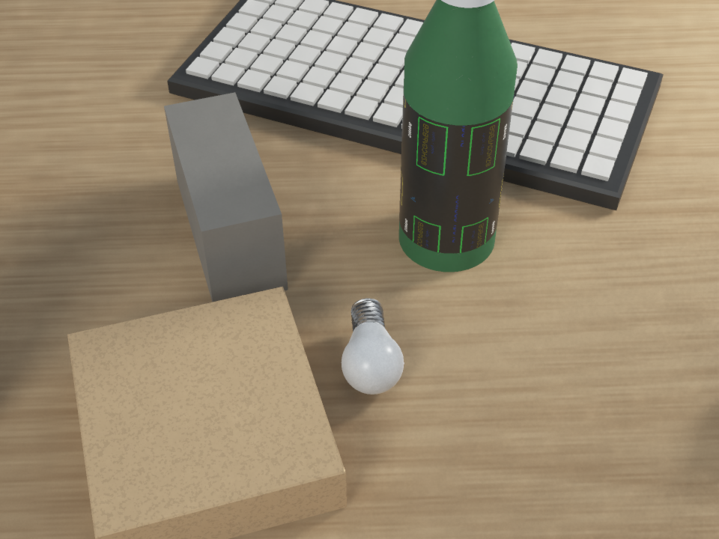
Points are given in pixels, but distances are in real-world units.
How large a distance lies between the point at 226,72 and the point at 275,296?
21.5 centimetres

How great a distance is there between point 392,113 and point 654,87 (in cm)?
17.3

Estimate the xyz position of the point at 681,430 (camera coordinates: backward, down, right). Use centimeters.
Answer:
(-50.0, 7.9, 15.7)

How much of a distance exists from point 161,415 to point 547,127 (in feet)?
1.00

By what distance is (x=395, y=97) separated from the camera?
2.148ft

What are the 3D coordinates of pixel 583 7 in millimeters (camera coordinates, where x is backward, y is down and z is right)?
(-755, -193, 165)

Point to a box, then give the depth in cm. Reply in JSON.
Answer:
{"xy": [204, 423], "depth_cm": 46.7}

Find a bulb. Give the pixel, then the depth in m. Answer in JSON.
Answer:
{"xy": [371, 351], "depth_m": 0.496}

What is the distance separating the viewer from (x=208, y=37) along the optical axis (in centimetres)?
70.8

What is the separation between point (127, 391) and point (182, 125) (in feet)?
0.55

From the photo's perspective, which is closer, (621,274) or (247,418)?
(247,418)

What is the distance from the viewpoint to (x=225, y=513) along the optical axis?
0.44 m

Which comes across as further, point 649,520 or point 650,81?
point 650,81

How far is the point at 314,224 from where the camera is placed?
60.0cm

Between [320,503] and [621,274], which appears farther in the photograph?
[621,274]

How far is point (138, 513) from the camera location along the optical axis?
0.44 metres

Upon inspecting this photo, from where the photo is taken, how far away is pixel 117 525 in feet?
1.42

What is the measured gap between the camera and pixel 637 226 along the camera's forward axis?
0.60 meters

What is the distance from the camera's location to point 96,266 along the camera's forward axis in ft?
1.90
